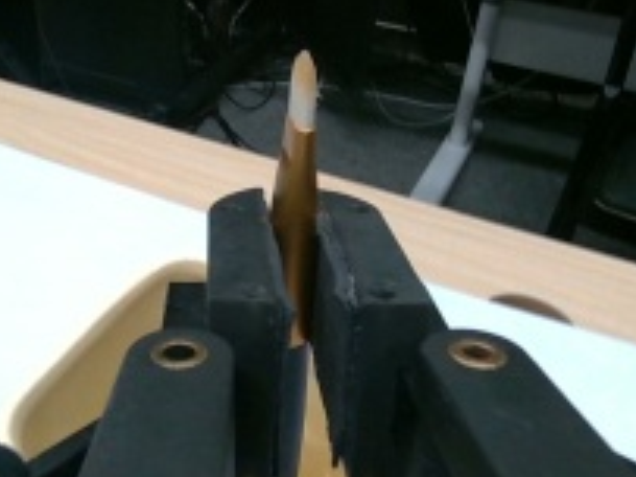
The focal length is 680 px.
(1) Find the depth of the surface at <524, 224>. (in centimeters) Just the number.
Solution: 151.7
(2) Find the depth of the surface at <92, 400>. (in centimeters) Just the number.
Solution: 17.1
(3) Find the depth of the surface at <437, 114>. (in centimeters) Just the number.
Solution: 191.6
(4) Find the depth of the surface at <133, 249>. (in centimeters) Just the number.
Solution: 35.4
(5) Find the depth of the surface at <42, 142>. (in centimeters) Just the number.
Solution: 46.2
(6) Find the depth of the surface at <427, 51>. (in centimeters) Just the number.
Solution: 204.9
